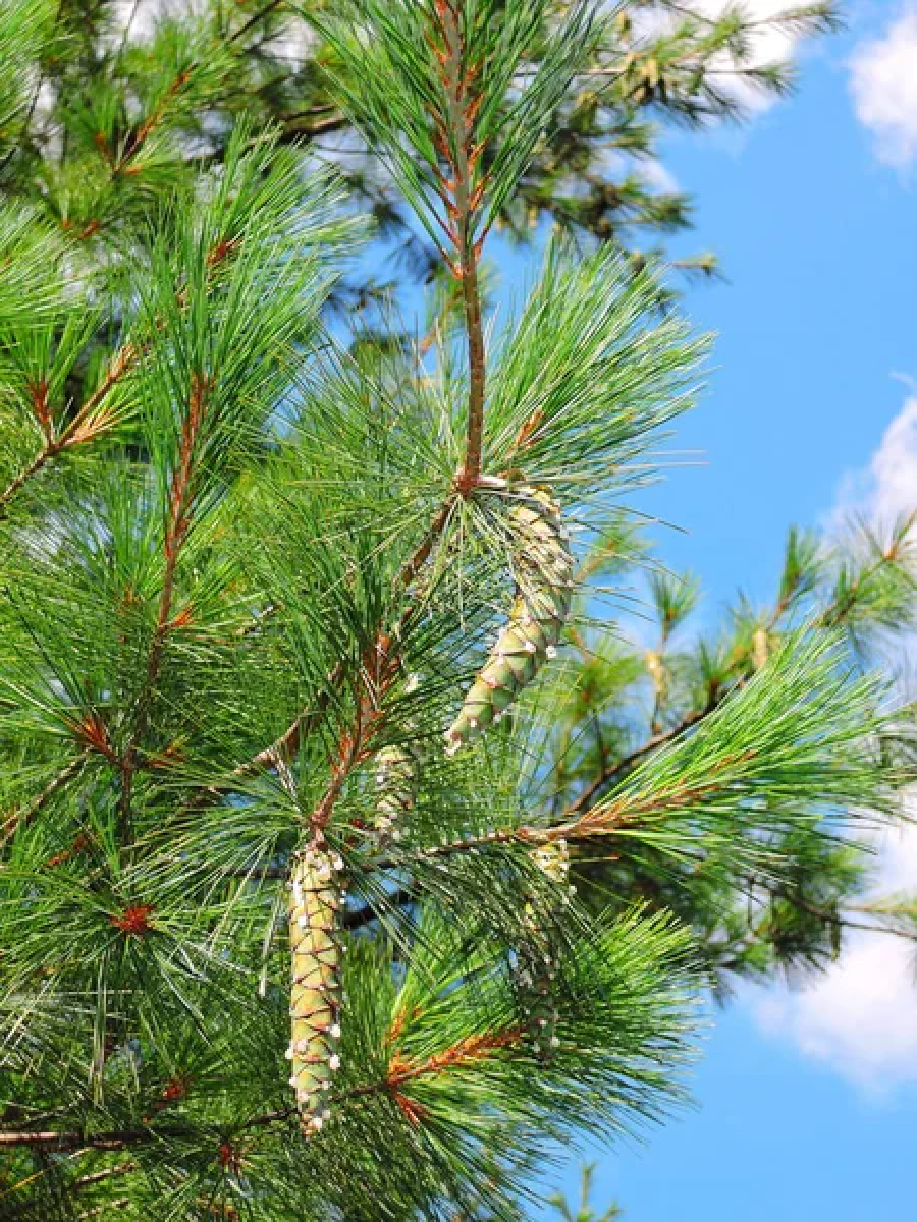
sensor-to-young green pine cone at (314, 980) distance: 1.19 meters
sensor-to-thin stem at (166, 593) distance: 1.28 meters
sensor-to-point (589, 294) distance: 1.27 meters
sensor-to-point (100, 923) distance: 1.30 meters
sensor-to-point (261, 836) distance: 1.25 meters
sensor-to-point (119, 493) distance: 1.31 meters
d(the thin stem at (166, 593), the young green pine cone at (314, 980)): 0.22 meters
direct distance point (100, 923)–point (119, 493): 0.22 meters
